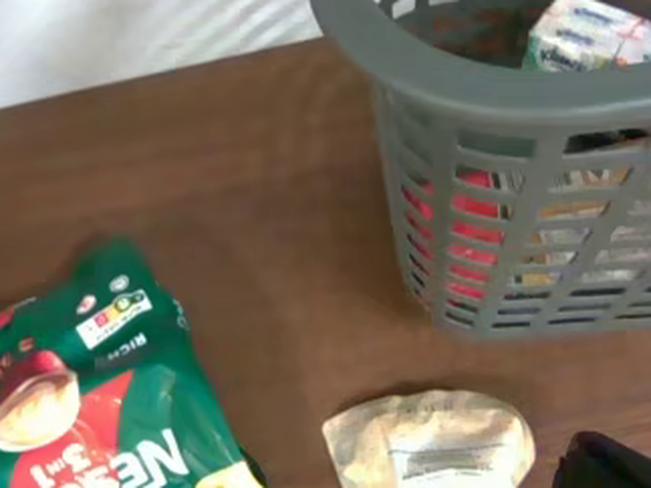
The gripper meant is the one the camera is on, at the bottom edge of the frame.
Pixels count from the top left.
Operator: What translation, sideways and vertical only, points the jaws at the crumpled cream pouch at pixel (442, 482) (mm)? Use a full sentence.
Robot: Depth aside, aligning with the crumpled cream pouch at pixel (442, 482) needs a move of 105 millimeters right and 190 millimeters down.
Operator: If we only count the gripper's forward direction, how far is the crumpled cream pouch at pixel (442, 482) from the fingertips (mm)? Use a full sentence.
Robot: In the gripper's forward direction, the gap from the tips to the crumpled cream pouch at pixel (442, 482) measures 180 millimeters.
